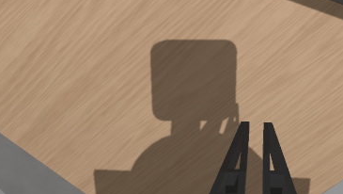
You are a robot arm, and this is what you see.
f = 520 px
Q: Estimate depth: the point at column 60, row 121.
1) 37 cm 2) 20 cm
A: 1
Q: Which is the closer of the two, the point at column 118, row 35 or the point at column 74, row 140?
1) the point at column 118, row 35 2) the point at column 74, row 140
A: 1
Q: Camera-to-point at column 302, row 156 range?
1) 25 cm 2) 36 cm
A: 2
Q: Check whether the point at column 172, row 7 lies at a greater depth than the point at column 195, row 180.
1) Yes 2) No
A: 2
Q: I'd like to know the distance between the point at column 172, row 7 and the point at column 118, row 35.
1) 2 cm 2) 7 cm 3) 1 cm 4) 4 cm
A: 4
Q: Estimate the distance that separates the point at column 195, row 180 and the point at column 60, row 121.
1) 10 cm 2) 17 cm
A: 1
